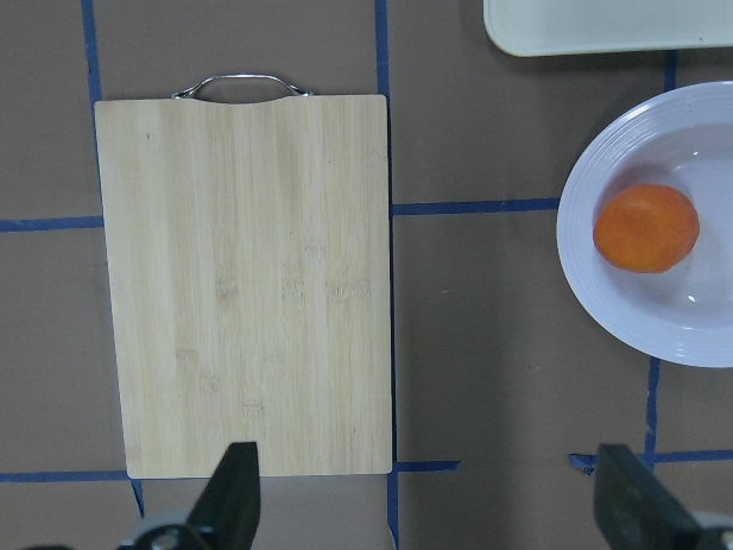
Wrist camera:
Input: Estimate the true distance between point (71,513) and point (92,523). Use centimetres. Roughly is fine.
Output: 2 cm
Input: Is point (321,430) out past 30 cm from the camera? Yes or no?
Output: yes
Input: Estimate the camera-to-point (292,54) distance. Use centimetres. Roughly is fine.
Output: 46 cm
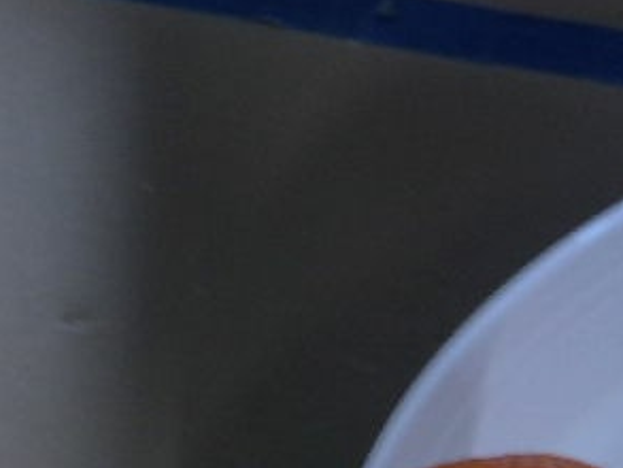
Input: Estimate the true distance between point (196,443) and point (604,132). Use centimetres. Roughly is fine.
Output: 10 cm
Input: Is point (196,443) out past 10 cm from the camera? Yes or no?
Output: yes
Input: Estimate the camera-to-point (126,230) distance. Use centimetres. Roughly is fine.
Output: 19 cm
